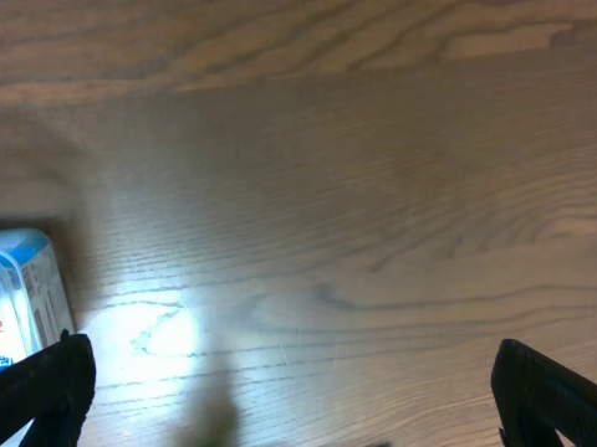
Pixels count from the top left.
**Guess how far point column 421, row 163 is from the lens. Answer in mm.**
357 millimeters.

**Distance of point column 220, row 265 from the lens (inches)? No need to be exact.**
14 inches.

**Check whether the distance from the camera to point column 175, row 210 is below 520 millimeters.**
Yes.

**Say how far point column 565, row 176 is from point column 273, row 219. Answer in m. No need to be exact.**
0.28 meters.

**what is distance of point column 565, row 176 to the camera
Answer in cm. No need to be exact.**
38 centimeters.

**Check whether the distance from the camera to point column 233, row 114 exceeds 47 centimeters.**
No.

